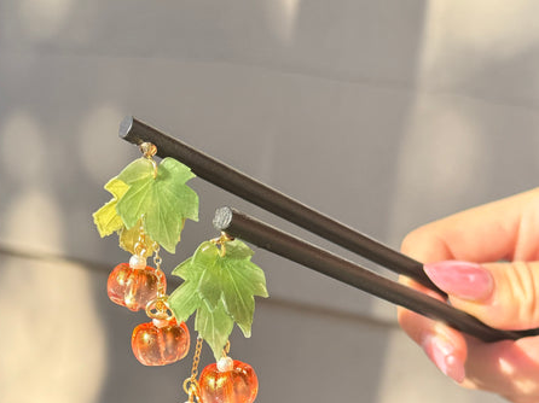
Estimate depth: the surface at (212, 171). Answer in cm. Just the number. 21.6
If I drew a straight line from the resin leaf charm at (219, 290) to the glass pumpkin bead at (229, 385), how long would it be (cm)? Just the number. 2.4
Judging by depth only, is the surface at (513, 310) nearer to the viewer than the resin leaf charm at (219, 290)? No.
From the viewpoint of this shot, is the glass pumpkin bead at (229, 385) under 33 centimeters away? Yes.
how much further is the surface at (526, 204) than the surface at (200, 284) from the cam
Answer in cm. Just the number. 8.4
Find the real distance, not the image one, between the surface at (212, 171) and the surface at (513, 310). Answer in cm. Just the number. 8.6
